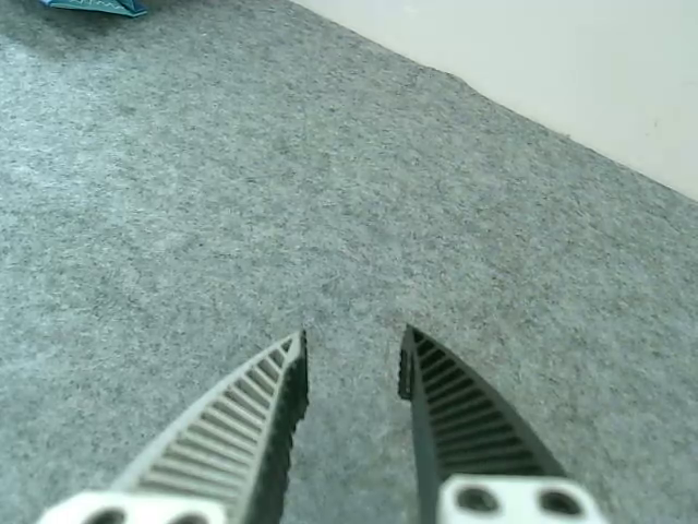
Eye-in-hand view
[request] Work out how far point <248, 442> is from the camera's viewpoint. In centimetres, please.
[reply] Roughly 9.1 centimetres.
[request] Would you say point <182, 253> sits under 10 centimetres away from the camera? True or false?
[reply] False.
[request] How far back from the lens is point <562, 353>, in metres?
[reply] It's about 0.262 metres away.
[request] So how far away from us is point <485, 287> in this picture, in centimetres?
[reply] Roughly 27.8 centimetres.
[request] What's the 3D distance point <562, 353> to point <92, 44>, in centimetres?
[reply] It's about 34.7 centimetres.
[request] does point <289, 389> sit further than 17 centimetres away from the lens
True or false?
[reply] False.
